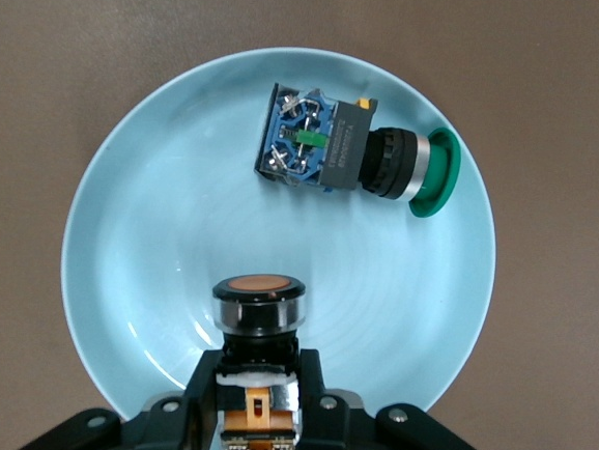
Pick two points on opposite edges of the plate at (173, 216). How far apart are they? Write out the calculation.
Actual size ≈ 17.8 cm
Edges: (65, 236), (492, 227)
Size in pixels = √((492 − 65)² + (236 − 227)²) = 427 px
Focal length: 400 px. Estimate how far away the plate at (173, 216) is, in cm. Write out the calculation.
Depth = focal length × actual size ÷ size in pixels = 400 × 17.8 ÷ 427 = 16.7 cm
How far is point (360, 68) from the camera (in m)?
0.161
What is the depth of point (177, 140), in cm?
16.8
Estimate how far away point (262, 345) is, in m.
0.144
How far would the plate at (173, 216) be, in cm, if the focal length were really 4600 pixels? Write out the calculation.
Depth = focal length × actual size ÷ size in pixels = 4600 × 17.8 ÷ 427 = 191.8 cm
